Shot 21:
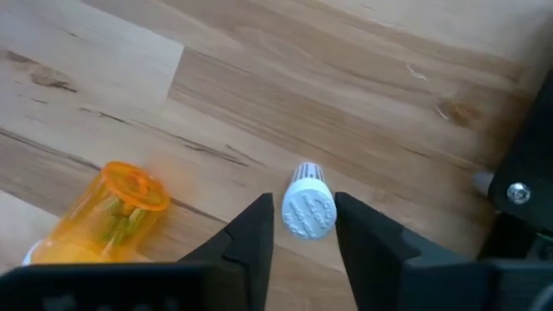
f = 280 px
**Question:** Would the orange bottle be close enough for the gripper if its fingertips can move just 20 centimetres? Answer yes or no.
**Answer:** Yes

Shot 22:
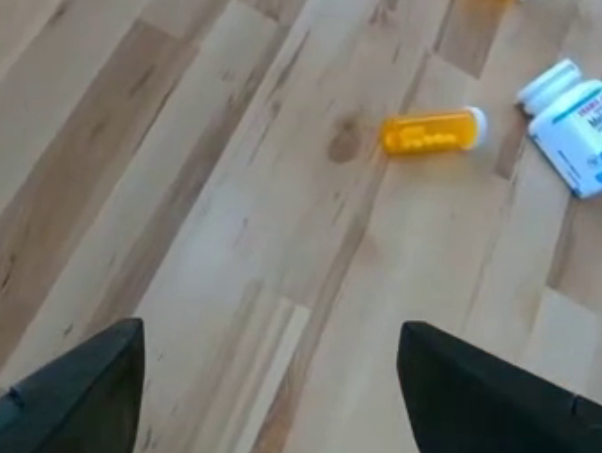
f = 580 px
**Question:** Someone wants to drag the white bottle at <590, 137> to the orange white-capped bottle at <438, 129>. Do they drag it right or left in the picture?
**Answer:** left

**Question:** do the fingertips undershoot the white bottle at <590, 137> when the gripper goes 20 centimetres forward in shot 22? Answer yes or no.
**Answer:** Yes

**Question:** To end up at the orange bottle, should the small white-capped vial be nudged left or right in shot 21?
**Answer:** left

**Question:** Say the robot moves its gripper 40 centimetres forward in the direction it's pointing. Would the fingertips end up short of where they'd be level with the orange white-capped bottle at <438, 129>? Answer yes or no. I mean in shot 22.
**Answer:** No

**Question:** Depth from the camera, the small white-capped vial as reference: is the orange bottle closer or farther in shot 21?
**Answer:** farther

